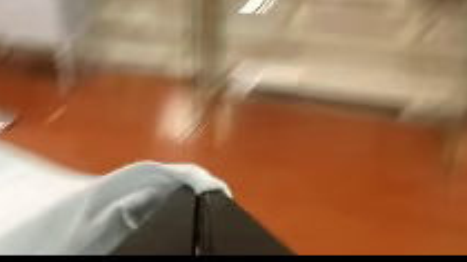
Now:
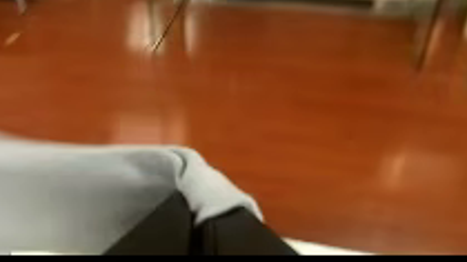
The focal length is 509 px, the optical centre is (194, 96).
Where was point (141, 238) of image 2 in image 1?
on the gripper
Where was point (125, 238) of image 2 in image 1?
on the gripper
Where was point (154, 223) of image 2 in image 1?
on the gripper
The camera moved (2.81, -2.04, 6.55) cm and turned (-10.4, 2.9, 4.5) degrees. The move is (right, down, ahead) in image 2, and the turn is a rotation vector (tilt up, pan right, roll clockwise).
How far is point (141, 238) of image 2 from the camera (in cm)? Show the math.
Match in image 1: it moves with the camera, so can't triangulate
Depth by eye ≈ 14.3 cm
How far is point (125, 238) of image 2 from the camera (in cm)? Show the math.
Match in image 1: it moves with the camera, so can't triangulate
Depth by eye ≈ 13.9 cm
